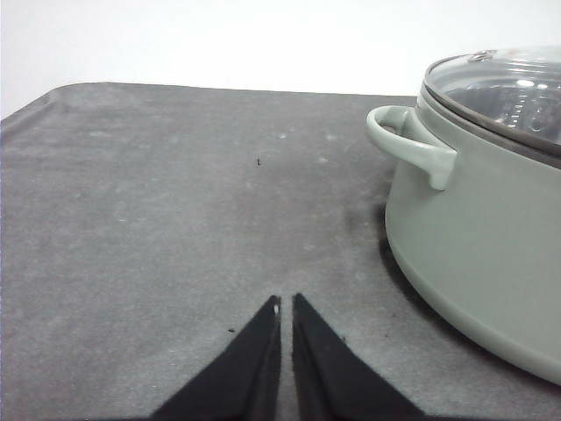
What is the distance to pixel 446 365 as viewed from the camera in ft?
0.808

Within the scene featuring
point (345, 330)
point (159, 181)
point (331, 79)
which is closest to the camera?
point (345, 330)

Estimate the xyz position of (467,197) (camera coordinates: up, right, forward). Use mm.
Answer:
(6, 94, 213)

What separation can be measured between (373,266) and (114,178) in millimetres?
283

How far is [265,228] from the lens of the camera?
36.0cm

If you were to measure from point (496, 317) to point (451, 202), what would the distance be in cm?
6.7

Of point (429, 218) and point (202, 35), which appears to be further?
point (202, 35)

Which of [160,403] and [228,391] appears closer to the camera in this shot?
[228,391]

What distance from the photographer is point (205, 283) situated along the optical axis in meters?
0.296

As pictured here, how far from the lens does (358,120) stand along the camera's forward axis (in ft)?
2.003

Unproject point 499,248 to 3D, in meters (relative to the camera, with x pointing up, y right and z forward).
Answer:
(-0.020, 0.107, 0.206)

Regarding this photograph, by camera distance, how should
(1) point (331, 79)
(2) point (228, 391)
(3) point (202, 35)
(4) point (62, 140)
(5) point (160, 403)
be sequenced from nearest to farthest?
(2) point (228, 391), (5) point (160, 403), (4) point (62, 140), (3) point (202, 35), (1) point (331, 79)

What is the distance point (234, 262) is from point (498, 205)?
0.641 feet

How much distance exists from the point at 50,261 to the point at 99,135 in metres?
0.252

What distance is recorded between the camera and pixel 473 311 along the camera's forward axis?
230 mm

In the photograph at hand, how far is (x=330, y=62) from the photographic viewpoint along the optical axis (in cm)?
69.9

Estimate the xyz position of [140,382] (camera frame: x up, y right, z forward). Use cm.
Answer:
(-9.8, -8.6, 22.7)

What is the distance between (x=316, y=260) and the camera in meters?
0.325

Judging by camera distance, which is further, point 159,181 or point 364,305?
point 159,181

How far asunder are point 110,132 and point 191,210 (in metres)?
0.223

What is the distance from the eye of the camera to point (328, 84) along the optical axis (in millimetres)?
719

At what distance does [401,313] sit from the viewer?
0.281 metres

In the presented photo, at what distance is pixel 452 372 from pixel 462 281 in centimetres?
5.8
